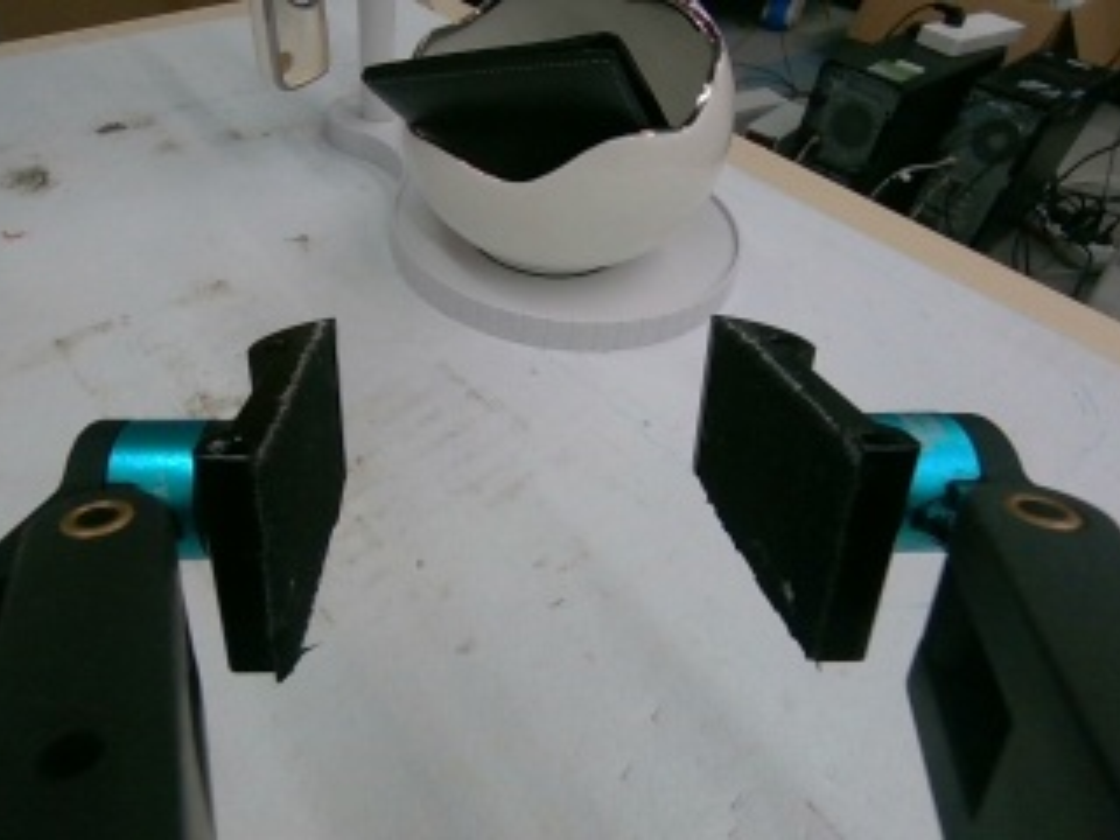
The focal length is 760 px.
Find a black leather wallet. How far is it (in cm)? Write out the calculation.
Position in the image: (516, 106)
Opposite edges: (410, 127), (650, 94)
Size in the image = √((650 − 410)² + (127 − 94)²) = 242 px
Actual size ≈ 9.2 cm
Distance = focal length × actual size ÷ size in the image = 760 × 9.2 ÷ 242 = 28.9 cm
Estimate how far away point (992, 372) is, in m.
0.321
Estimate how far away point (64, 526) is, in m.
0.071
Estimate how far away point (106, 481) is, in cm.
8.1
